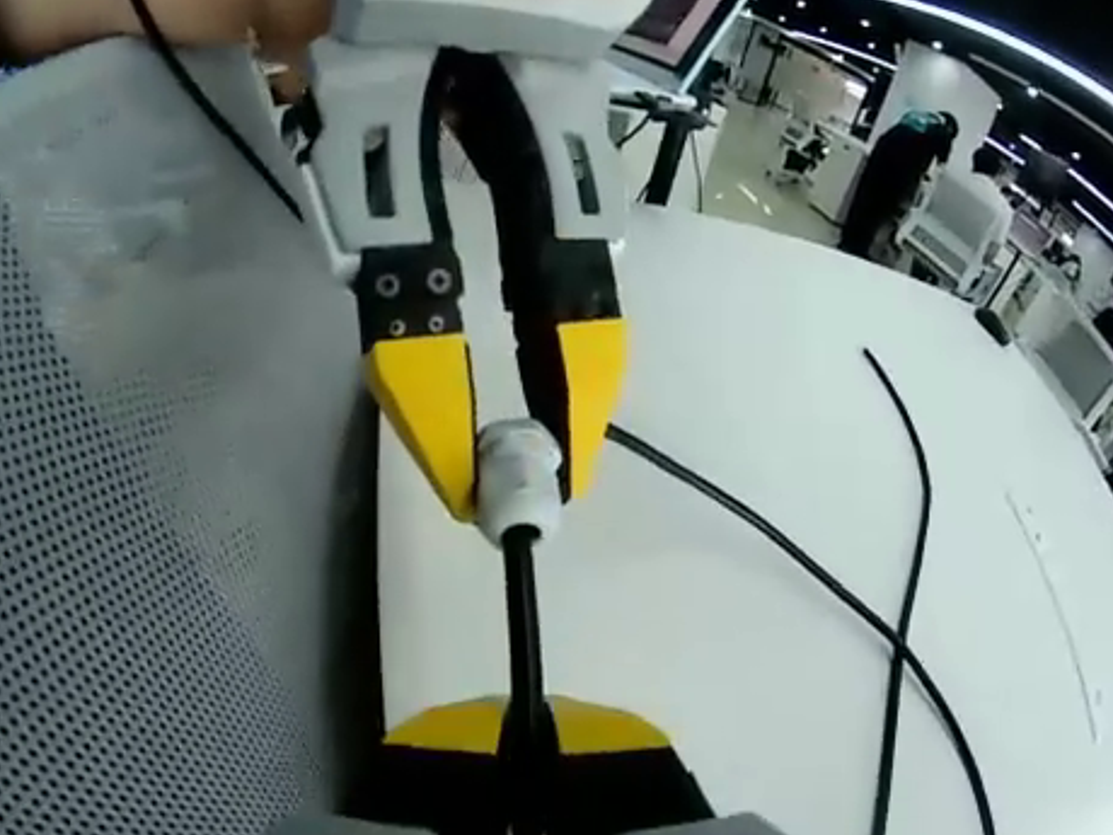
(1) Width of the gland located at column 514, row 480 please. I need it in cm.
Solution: 1.9 cm
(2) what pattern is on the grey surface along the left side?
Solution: rows of small dark dots
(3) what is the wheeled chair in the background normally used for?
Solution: it's for sitting on, usually at a desk.
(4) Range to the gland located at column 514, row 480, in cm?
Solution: 11.5 cm
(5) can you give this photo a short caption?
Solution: yellow-tipped grippers handling a black cable
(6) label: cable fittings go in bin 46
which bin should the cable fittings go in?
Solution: they should go in bin 46.
